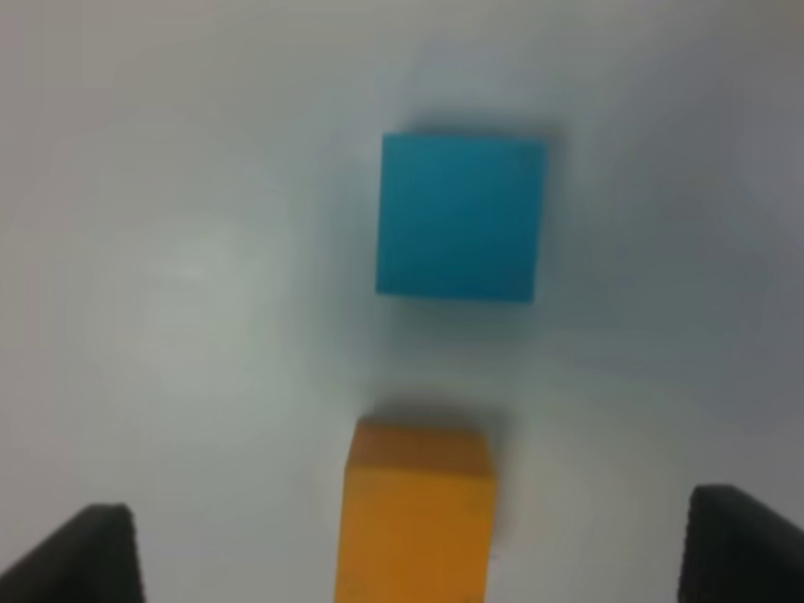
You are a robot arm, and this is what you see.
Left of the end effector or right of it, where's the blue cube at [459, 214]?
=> right
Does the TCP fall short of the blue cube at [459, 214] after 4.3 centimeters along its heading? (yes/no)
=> yes
